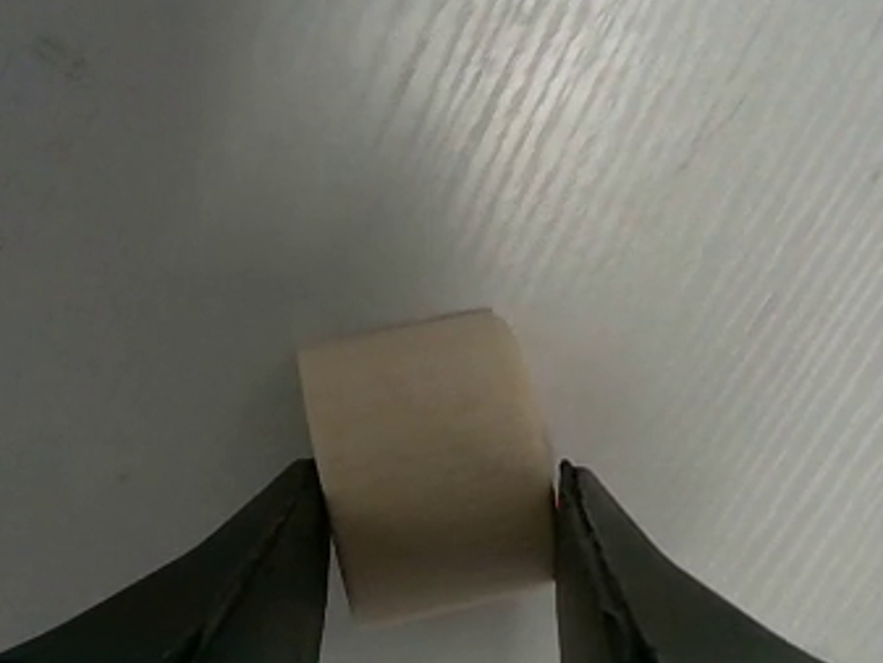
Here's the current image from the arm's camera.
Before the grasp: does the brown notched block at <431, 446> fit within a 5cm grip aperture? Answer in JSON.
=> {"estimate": true}
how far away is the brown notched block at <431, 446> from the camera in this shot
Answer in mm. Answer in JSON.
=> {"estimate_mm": 131}
